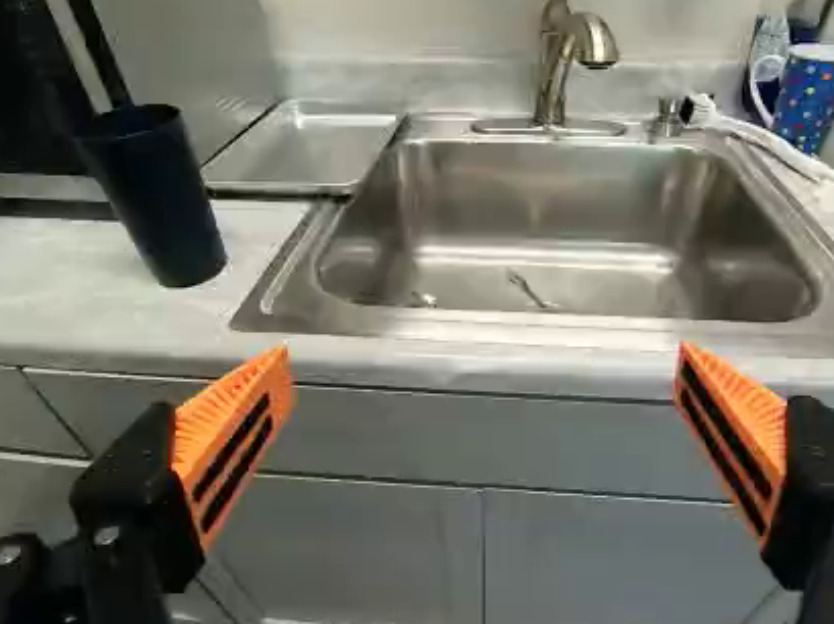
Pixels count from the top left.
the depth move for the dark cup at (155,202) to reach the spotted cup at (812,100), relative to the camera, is farther
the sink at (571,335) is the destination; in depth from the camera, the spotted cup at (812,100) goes closer
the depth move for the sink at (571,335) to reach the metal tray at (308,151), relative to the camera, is farther
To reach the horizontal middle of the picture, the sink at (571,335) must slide left.
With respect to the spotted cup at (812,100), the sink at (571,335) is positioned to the left in the frame.
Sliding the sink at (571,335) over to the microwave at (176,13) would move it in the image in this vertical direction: up.
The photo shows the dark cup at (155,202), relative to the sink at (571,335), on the left.
